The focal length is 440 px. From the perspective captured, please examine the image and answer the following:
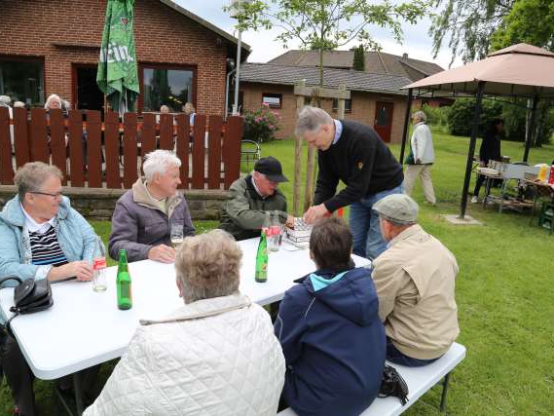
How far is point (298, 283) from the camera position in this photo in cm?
203

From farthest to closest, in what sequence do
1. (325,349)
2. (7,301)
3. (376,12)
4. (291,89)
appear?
(291,89), (376,12), (7,301), (325,349)

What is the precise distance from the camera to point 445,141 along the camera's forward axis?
2298 centimetres

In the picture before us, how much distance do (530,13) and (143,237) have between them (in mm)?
12700

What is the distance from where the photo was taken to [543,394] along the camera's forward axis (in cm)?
305

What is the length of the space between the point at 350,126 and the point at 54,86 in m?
12.0

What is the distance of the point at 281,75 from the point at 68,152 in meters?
16.5

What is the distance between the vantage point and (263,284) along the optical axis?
2580 mm

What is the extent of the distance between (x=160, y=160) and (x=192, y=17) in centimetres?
1071

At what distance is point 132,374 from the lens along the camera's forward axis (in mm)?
1333

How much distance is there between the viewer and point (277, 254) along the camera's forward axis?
3118mm

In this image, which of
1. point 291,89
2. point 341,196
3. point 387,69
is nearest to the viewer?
point 341,196

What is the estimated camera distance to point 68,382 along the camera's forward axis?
2.74 m

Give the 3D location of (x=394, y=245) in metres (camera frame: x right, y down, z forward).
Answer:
(0.63, 0.20, 2.33)

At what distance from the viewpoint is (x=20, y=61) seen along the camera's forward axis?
1283 cm

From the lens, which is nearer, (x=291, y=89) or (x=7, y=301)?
(x=7, y=301)

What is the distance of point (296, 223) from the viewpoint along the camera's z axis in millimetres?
3453

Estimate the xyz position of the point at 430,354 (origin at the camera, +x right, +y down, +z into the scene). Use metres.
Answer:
(0.83, 0.78, 2.35)

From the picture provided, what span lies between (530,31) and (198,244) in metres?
13.6

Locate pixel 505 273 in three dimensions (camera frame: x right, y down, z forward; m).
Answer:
(2.72, 0.77, 5.19)

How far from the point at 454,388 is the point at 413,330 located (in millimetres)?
1124

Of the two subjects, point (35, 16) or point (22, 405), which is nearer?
point (22, 405)
